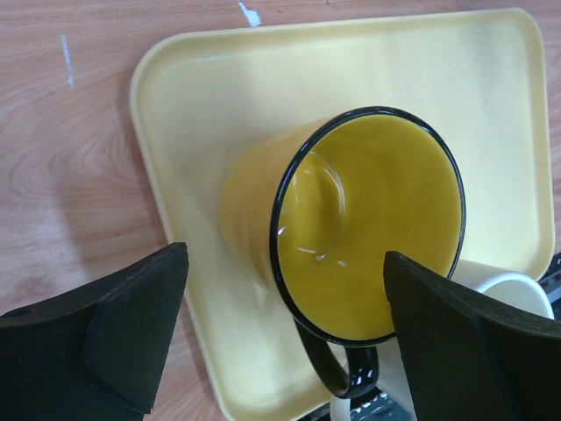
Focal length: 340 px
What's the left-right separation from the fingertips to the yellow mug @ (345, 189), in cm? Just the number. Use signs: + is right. 3.5
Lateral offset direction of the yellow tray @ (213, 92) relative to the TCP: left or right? left
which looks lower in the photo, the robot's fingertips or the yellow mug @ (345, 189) the robot's fingertips
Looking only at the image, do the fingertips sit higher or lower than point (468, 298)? higher
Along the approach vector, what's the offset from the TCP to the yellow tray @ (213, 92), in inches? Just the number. 3.1
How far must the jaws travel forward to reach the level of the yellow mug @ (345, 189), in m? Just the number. 0.059
